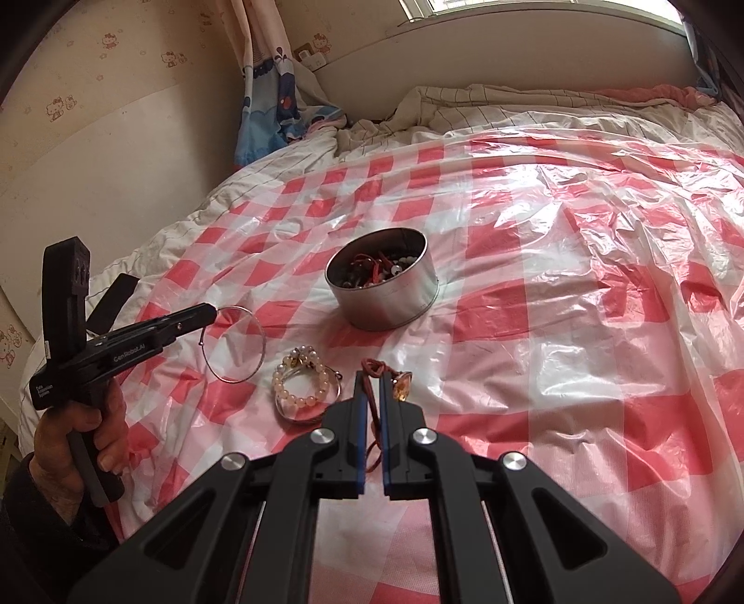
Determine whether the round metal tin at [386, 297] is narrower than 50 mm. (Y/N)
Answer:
N
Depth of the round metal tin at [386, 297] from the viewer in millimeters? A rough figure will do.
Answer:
226 mm
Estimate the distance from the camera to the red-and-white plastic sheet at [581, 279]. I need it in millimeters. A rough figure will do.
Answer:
166 mm
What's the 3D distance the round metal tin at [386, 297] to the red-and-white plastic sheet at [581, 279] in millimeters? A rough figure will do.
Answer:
153 mm
